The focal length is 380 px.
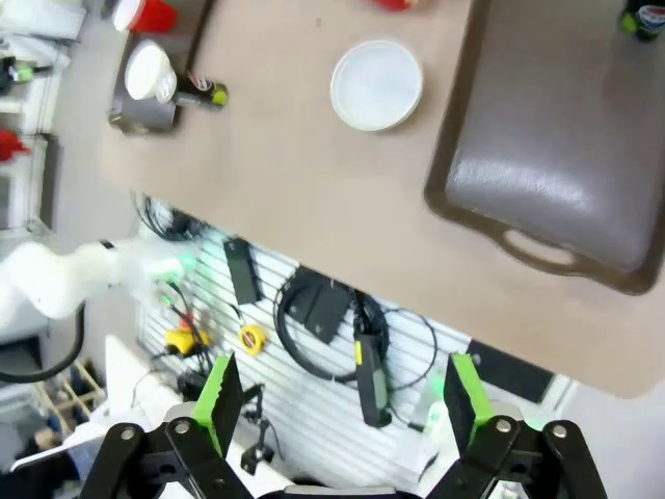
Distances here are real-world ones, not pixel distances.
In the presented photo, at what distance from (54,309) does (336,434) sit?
0.629 m

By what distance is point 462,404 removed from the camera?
0.122 metres

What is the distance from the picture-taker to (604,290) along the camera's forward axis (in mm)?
345

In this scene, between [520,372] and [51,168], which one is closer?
[520,372]

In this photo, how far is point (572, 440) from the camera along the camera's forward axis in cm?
8.9

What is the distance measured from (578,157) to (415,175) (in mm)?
197

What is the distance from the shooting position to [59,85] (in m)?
2.875

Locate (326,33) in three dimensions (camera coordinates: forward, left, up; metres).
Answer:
(0.476, 0.009, 0.321)

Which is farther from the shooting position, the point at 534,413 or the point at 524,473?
the point at 534,413

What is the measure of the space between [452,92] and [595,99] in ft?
0.555

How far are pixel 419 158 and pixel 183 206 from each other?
1.467 ft

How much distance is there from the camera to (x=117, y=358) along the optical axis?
40.31 inches

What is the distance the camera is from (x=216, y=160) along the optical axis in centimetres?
60.6

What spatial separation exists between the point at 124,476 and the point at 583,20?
1.739 feet

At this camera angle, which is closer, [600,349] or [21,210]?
[600,349]

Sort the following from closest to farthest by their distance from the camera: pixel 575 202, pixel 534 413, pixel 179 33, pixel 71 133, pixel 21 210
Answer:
pixel 575 202
pixel 534 413
pixel 179 33
pixel 71 133
pixel 21 210

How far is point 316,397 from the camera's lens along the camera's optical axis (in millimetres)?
744

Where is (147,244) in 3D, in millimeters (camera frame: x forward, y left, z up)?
(833, 449, 30)

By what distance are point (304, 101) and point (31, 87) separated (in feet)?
12.988

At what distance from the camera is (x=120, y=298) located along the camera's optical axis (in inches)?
100.89

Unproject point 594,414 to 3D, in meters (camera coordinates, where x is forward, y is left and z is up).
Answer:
(1.036, -0.937, -0.562)

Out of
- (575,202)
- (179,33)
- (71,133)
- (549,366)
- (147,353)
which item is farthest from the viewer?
(71,133)

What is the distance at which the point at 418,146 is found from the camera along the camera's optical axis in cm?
43.5
